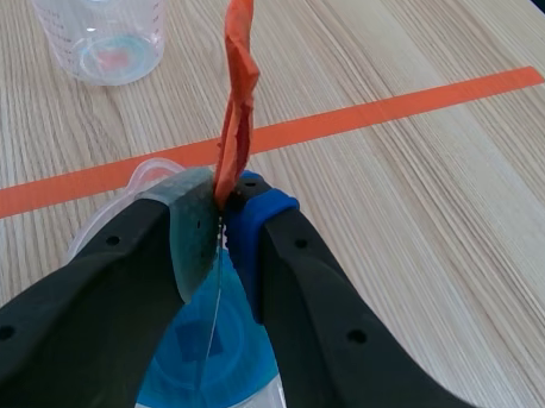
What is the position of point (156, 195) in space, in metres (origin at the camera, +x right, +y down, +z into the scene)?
(-0.027, -0.002, 0.107)

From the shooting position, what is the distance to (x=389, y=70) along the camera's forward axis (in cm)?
36.4

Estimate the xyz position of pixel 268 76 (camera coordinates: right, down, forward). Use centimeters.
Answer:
(-0.3, -9.6, 34.6)

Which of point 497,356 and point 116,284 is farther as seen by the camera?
point 497,356

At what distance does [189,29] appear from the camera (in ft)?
1.193

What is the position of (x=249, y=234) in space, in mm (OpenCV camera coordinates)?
(-5, 7, 104)

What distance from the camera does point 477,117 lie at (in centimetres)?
34.8

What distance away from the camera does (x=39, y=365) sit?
6.3cm

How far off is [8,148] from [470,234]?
0.973 ft

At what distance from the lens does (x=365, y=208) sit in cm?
29.6

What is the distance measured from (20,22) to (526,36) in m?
0.426

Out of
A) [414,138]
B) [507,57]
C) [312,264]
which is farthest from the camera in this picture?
[507,57]

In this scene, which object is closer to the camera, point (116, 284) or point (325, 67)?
point (116, 284)

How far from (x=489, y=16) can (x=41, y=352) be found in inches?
18.24

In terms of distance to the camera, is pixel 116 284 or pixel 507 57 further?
pixel 507 57

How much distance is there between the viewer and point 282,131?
0.321m

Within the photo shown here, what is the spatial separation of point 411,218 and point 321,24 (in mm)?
188

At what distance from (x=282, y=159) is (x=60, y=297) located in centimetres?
24.3

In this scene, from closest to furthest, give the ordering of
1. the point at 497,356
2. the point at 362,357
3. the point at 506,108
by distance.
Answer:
the point at 362,357 < the point at 497,356 < the point at 506,108

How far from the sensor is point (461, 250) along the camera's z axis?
0.946 ft

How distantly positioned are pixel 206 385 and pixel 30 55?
0.268m

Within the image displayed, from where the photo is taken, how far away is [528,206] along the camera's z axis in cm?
31.1

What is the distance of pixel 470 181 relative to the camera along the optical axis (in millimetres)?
316
